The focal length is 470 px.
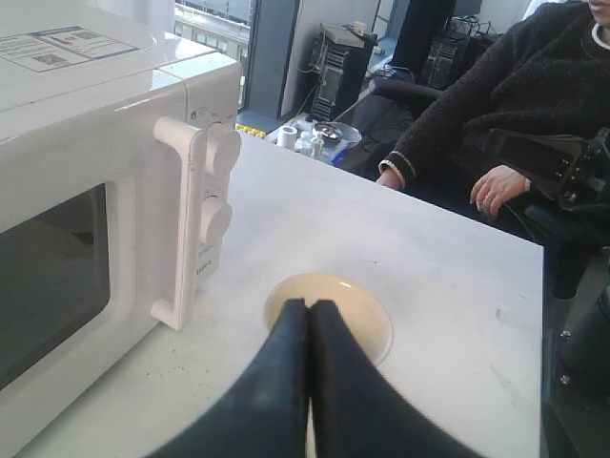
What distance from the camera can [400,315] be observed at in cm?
53.8

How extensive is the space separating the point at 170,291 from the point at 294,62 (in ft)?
7.66

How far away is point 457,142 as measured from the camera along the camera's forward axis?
0.99m

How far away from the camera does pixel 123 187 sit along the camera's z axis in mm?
322

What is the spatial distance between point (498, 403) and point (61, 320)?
1.286ft

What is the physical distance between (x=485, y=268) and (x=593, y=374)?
0.19 m

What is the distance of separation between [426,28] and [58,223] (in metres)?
3.68

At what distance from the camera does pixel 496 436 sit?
42.5 centimetres

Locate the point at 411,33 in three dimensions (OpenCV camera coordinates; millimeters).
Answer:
(817, -1319, 3582)

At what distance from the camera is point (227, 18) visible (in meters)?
2.92

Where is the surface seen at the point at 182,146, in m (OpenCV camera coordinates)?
(-0.082, -0.042, 0.319)

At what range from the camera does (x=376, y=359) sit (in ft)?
1.39

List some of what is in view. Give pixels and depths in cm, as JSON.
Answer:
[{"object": "bowl", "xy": [357, 310], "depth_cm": 47.8}, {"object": "seated person", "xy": [496, 106], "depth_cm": 94.2}]

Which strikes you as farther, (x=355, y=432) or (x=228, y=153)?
(x=228, y=153)

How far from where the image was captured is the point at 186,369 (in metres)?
0.43

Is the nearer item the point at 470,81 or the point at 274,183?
the point at 274,183

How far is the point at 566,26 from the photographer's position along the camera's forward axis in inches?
33.15

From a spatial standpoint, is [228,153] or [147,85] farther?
[228,153]
